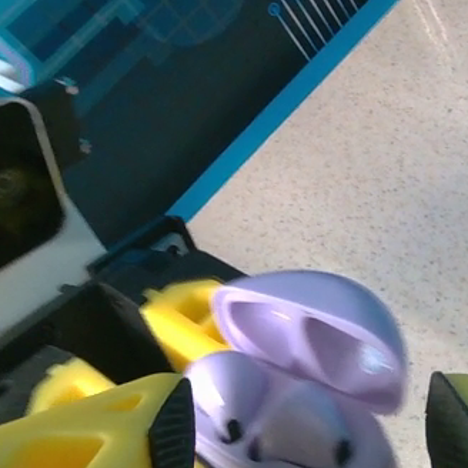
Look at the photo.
Query: how far is the charging case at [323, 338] off the gripper centerline, left or right? (in millimetres)
Result: Right: 3 millimetres
Query: The pale earbud at [229, 380] on the left side of the tool?
[A] Yes
[B] No
Result: [A]
Query: Please estimate how far the charging case lies ahead of the gripper tips along its pointing axis. (in millimetres)
Result: 17 millimetres
Query: From the fingertips, how far forward (along the gripper axis) is the pale earbud at [229, 380]? (in millimetres)
Result: 9 millimetres
